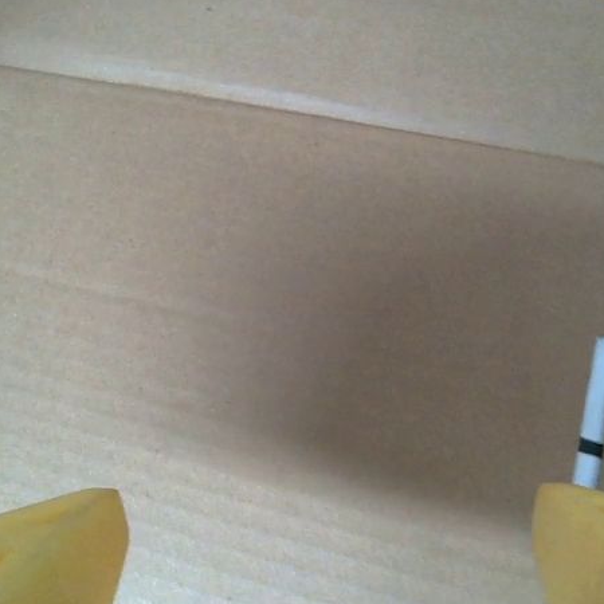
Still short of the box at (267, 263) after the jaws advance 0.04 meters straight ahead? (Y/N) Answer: Y
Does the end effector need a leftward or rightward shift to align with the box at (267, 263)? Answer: left
